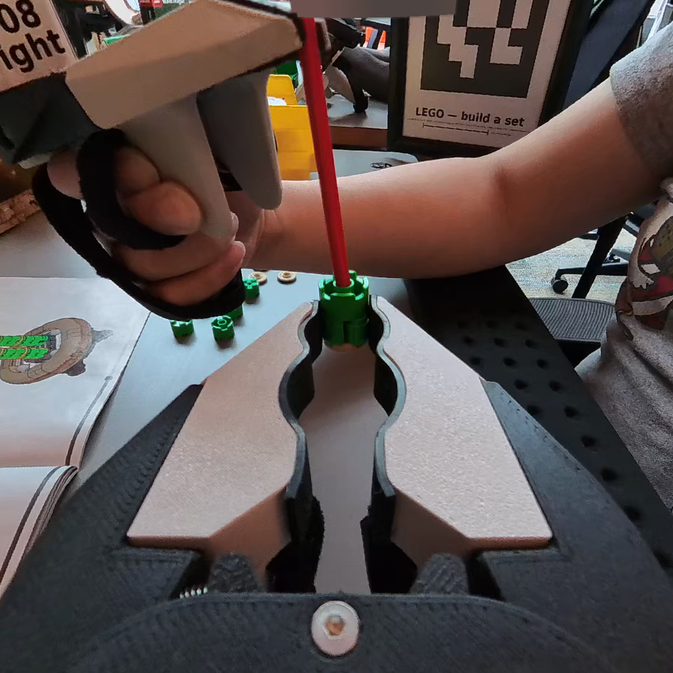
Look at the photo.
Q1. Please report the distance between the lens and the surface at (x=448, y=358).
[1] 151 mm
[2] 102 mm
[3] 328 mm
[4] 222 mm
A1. [2] 102 mm

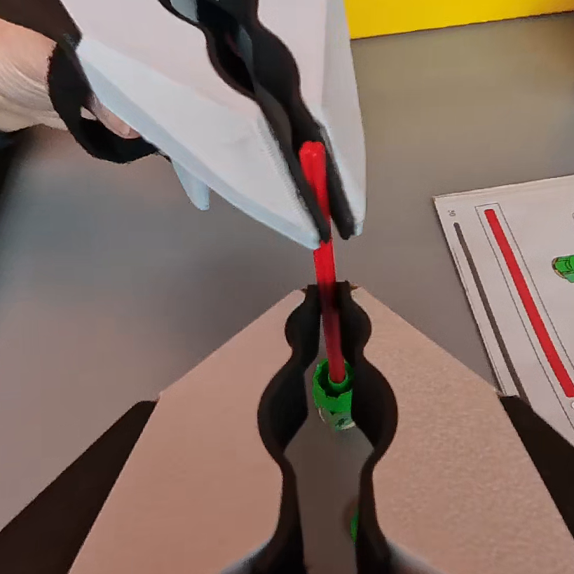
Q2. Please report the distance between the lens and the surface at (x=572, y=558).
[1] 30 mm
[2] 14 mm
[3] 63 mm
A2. [3] 63 mm

